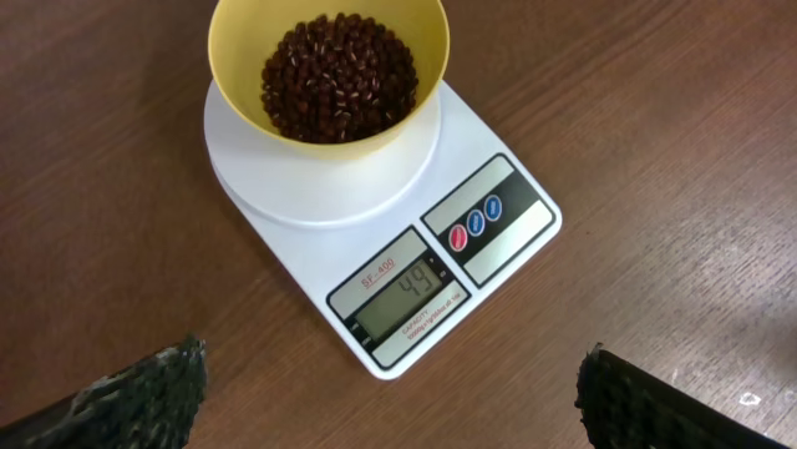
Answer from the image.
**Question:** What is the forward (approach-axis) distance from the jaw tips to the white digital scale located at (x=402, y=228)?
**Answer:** roughly 0.146 meters

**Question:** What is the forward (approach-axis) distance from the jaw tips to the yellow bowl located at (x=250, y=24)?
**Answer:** roughly 0.174 meters

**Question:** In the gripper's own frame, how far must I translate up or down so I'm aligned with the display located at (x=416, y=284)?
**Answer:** 0.065 meters down

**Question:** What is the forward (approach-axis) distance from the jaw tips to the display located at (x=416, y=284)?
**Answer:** roughly 0.129 meters

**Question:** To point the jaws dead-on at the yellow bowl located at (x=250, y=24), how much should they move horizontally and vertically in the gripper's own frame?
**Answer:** 0.081 meters to the left, then 0.074 meters up

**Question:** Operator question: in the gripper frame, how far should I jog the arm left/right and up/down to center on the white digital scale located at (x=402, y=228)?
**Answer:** 0.003 meters to the right, then 0.036 meters down

